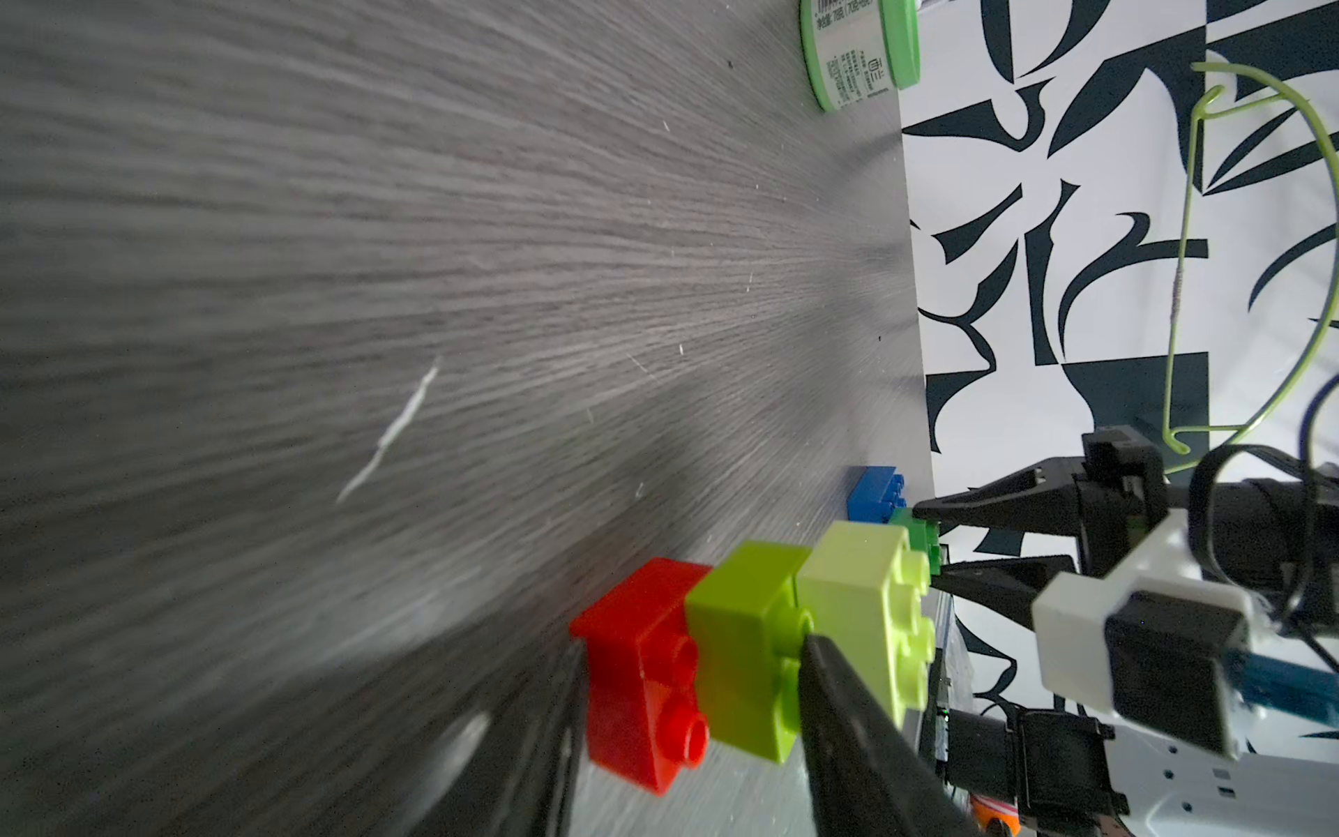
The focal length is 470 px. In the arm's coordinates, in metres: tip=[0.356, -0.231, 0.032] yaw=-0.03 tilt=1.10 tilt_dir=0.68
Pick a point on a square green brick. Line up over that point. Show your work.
Square green brick: pixel (750, 626)
Where the gripper would land: (675, 672)
Error right in the picture: about -0.001 m
Error up in the picture: about 0.011 m
Picture right, in the arm's axes = (cos(yaw), sin(yaw)) = (cos(-0.03), sin(-0.03)) = (1.000, -0.030)
Picture up, in the arm's axes = (-sin(yaw), cos(yaw)) = (0.030, 1.000)
Move = error right * picture right + error up * picture up = -0.001 * (1.000, -0.030) + 0.011 * (0.030, 1.000) = (-0.001, 0.011) m
New position = tip + move = (0.356, -0.231) + (-0.001, 0.011) = (0.355, -0.220) m
Distance to move = sqrt((-0.001)^2 + 0.011^2) = 0.011 m
Lined up already (within 0.02 m)? 0.011 < 0.02, so yes
